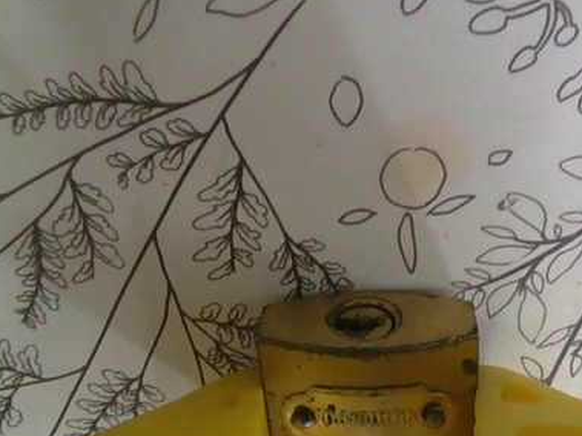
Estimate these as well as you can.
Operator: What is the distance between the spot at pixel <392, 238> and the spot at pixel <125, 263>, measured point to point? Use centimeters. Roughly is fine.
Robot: 4 cm.
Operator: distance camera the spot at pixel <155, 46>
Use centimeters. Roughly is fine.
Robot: 7 cm.
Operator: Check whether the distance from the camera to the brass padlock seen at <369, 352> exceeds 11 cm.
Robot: No.
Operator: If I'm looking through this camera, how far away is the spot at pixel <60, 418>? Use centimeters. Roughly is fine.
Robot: 10 cm.
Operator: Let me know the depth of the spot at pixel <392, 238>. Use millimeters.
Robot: 83 mm.
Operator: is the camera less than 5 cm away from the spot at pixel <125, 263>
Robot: No.
